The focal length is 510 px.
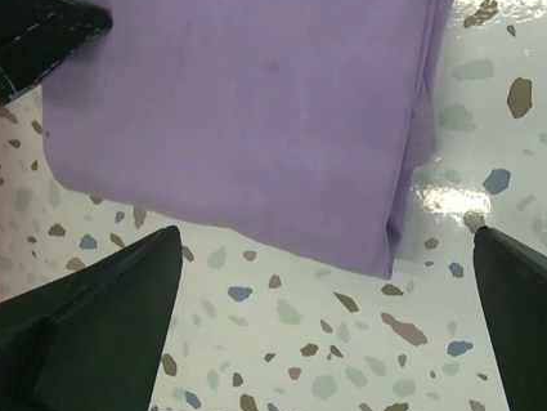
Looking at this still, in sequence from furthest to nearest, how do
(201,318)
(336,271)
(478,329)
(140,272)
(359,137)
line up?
1. (201,318)
2. (336,271)
3. (478,329)
4. (359,137)
5. (140,272)

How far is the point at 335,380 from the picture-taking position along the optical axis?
34.1 cm

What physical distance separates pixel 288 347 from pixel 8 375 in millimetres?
289

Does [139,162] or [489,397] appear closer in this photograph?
[489,397]

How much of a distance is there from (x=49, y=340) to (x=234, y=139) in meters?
0.226

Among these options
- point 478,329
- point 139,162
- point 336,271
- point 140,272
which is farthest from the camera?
point 139,162

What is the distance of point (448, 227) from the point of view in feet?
0.914

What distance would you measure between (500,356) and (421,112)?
16.0 centimetres

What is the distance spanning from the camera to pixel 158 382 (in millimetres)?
416

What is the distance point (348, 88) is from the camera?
26.5cm

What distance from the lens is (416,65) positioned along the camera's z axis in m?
0.245

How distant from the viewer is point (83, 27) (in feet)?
1.005

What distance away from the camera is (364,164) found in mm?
266

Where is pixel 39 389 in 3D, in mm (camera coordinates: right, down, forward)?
(-35, 28, 82)

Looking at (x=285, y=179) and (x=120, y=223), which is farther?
(x=120, y=223)

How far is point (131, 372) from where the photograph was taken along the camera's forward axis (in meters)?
0.117

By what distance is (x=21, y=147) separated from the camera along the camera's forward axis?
0.417 meters

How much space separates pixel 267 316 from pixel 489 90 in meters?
0.205

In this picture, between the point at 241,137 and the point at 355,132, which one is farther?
the point at 241,137

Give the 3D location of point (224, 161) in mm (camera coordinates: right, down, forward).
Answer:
(-29, -26, 307)

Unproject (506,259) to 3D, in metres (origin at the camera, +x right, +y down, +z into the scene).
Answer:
(0.056, 0.013, 0.116)

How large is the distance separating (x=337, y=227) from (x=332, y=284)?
0.186 ft

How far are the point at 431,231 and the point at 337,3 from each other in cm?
13.7
